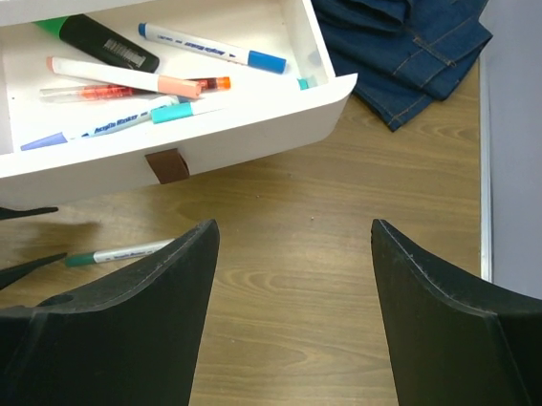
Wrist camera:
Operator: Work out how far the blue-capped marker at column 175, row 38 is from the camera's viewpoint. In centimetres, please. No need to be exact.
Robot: 31 cm.
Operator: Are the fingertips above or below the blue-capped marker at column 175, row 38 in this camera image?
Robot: Below.
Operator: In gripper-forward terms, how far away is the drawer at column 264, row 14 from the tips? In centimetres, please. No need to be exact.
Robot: 24 cm.
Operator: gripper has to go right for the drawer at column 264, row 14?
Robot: No.
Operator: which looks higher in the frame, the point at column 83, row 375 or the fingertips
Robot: The fingertips.
